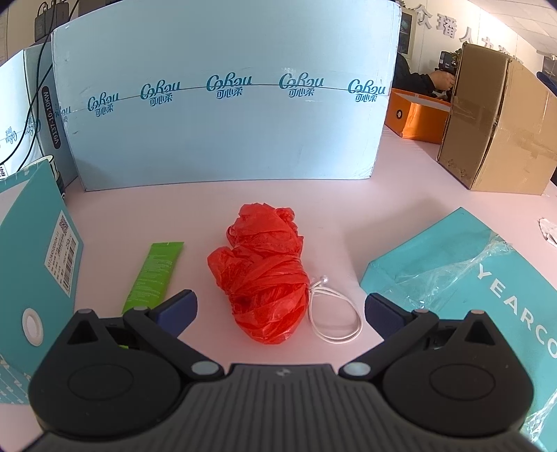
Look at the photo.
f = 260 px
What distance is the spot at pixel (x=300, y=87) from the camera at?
27.6 centimeters.

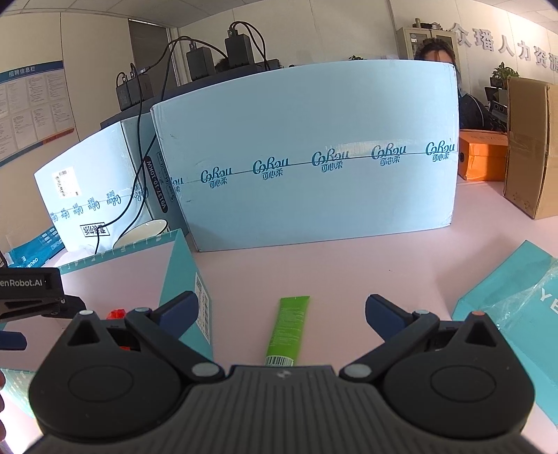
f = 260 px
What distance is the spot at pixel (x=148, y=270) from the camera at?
30.3 centimeters.

